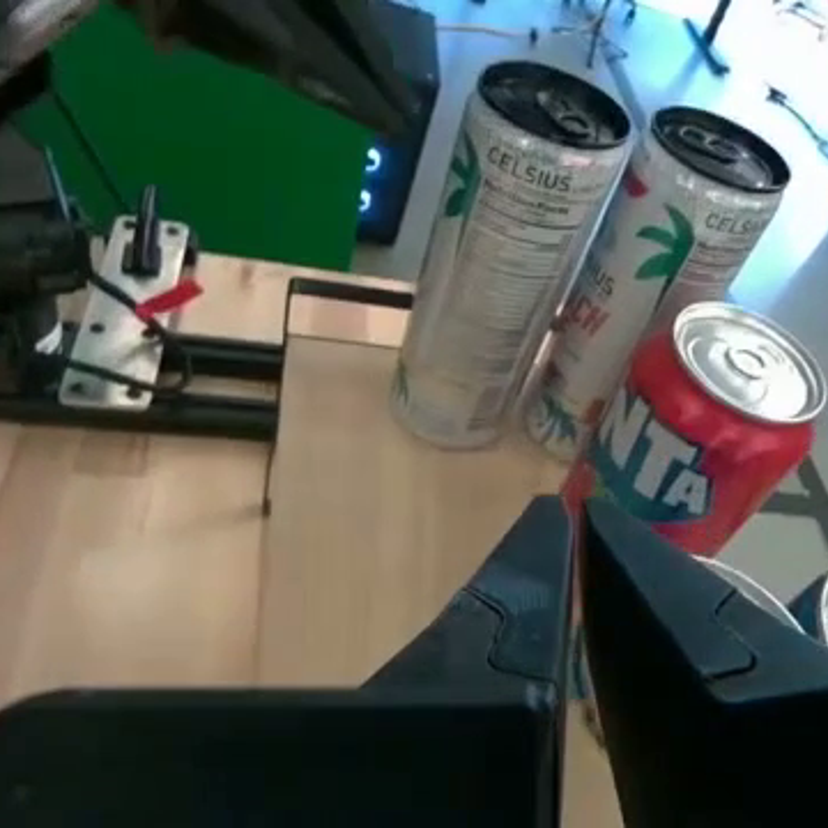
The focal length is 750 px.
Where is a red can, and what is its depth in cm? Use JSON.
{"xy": [702, 435], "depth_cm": 22.7}
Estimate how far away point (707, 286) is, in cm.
27.6
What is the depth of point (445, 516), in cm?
31.3
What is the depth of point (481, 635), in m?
0.065
